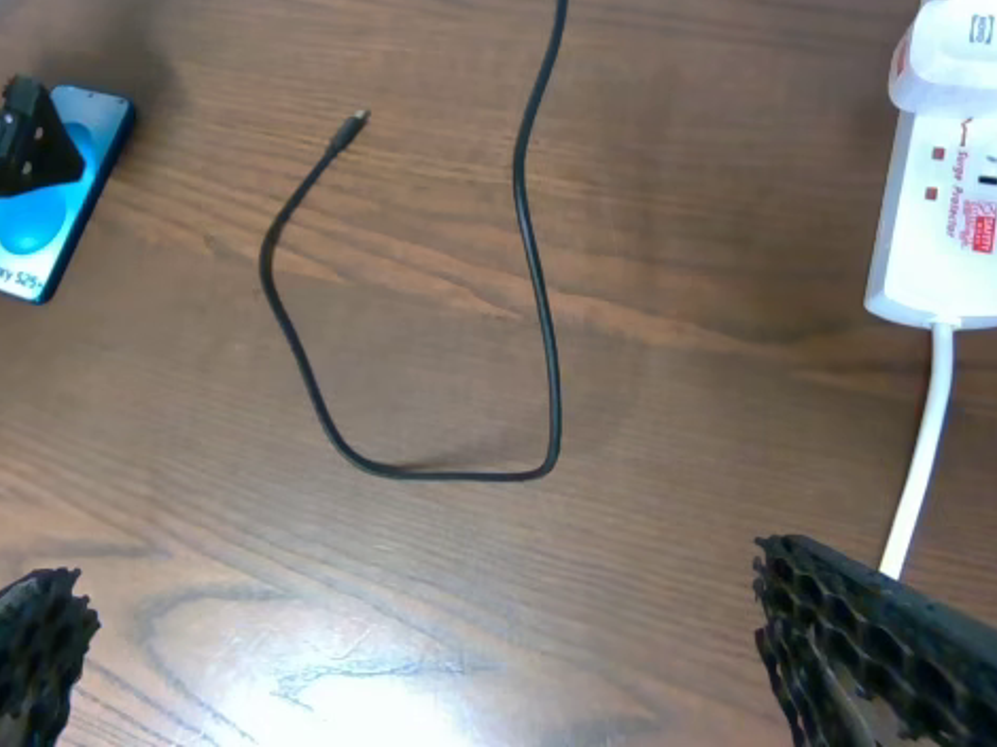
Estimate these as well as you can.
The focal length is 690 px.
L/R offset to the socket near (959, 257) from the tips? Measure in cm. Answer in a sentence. The lateral shift required before the jaws line up with the socket near (959, 257) is 26.3cm to the right.
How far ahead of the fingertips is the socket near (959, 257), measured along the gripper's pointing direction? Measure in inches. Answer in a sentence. In the gripper's forward direction, the gap from the tips to the socket near (959, 257) measures 9.6in.
